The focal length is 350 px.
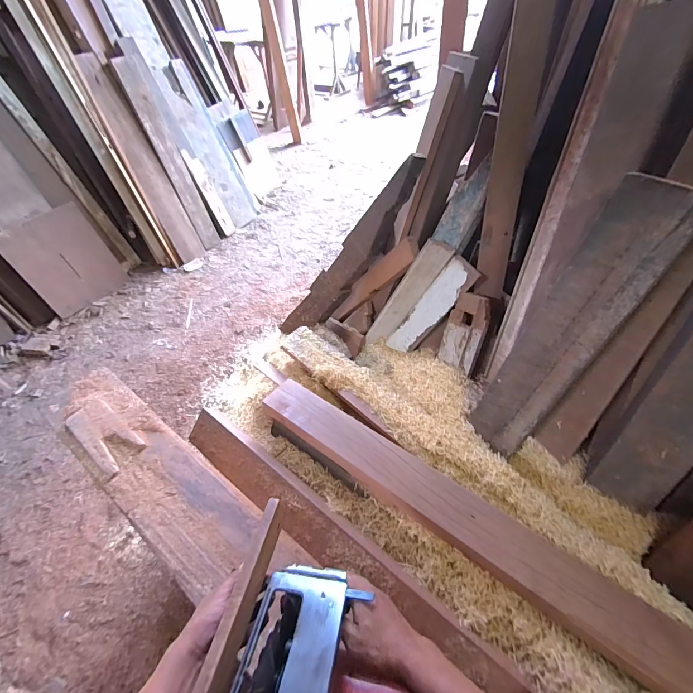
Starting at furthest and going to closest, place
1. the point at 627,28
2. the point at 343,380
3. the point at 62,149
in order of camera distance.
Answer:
1. the point at 62,149
2. the point at 343,380
3. the point at 627,28

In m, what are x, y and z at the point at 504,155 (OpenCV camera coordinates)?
(0.442, -0.536, 0.973)

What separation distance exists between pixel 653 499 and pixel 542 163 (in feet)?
3.278

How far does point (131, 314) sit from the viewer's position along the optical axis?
2.245 meters

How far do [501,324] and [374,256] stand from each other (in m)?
0.535

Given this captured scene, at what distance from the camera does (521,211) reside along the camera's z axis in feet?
4.082

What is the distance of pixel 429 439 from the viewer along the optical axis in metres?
1.036

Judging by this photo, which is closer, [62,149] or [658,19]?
[658,19]

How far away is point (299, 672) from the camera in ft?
1.492

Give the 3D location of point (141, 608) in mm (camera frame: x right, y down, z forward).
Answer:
(-721, 921, 1220)

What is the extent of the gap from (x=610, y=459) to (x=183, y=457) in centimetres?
108.8

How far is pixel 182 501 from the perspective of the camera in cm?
82.3

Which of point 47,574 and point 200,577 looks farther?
point 47,574

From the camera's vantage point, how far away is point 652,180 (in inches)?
23.55

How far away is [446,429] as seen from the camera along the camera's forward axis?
103.9 centimetres

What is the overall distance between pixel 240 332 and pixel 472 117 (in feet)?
5.150

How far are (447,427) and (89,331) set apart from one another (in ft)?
7.402

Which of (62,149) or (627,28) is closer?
(627,28)

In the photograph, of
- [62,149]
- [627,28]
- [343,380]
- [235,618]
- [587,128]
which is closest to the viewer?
[235,618]

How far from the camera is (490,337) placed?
3.970 ft

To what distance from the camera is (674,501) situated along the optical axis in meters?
0.834

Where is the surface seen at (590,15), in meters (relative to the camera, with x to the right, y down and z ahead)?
(0.591, -0.802, 0.840)

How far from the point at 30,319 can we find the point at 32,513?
1312 millimetres
